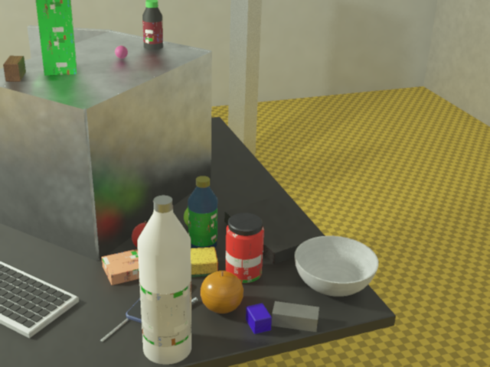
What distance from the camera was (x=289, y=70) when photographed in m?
4.60

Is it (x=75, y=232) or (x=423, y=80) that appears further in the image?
(x=423, y=80)

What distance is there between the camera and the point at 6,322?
4.116 feet

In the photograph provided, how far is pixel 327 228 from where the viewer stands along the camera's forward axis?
10.468 feet

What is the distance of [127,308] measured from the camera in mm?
1321

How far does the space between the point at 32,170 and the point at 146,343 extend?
0.50 m

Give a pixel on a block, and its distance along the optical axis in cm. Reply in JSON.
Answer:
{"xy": [258, 318], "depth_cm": 125.5}

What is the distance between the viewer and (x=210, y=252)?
1440 millimetres

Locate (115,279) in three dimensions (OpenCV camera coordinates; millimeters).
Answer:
(-267, 199, 1382)

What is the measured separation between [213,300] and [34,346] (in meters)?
0.34

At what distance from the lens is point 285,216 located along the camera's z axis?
5.223ft

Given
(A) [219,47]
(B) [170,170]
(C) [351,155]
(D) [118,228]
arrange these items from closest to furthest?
(D) [118,228] < (B) [170,170] < (C) [351,155] < (A) [219,47]

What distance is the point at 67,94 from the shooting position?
136.2 centimetres

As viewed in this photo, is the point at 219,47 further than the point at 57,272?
Yes

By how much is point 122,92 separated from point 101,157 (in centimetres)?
14.3

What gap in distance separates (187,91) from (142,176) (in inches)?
9.38

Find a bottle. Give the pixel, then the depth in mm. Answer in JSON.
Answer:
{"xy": [152, 26], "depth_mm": 1622}

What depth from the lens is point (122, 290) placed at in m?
1.37

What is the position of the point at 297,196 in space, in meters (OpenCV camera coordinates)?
(0.272, 0.065, 3.461)
